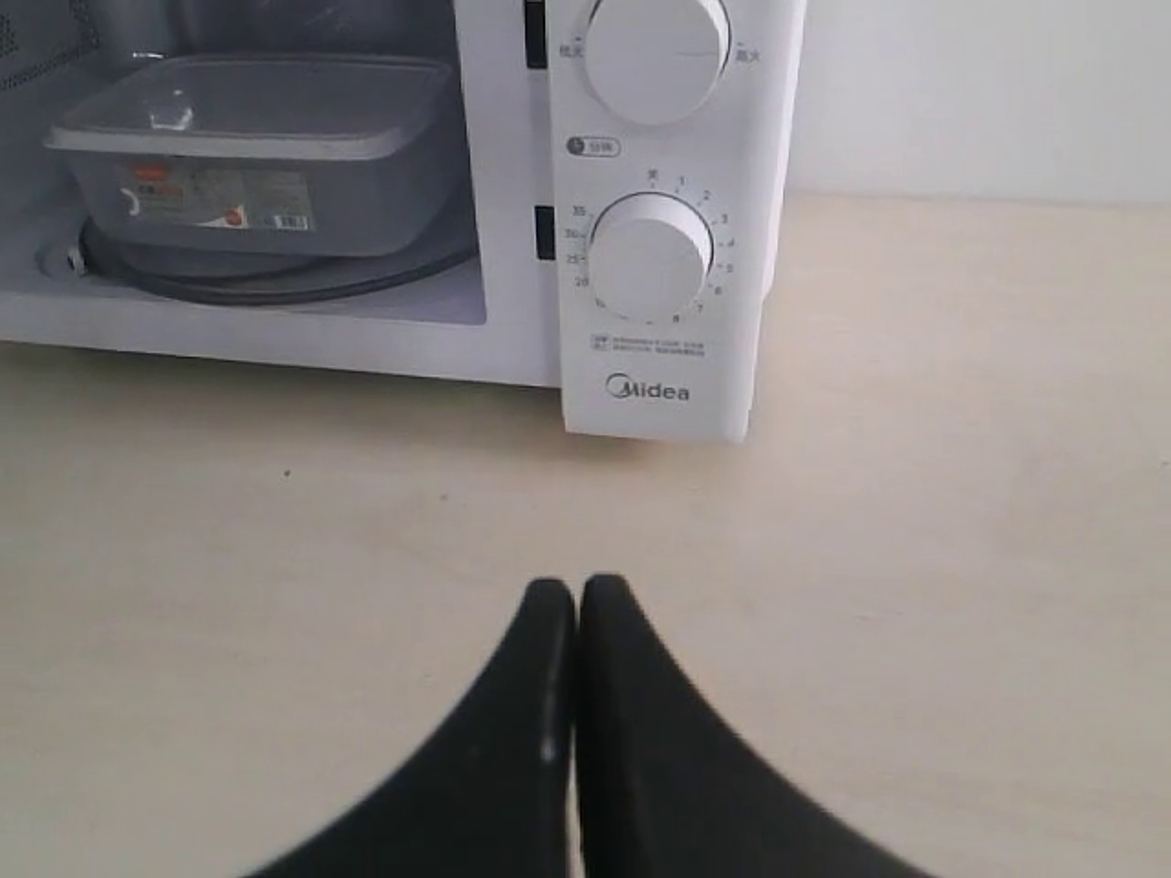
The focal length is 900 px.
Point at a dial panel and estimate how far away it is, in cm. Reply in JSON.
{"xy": [655, 406], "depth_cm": 36.9}
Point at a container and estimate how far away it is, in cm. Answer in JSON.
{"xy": [258, 149], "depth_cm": 40.6}
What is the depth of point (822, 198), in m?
0.621
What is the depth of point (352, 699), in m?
0.304
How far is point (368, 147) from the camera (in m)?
0.404
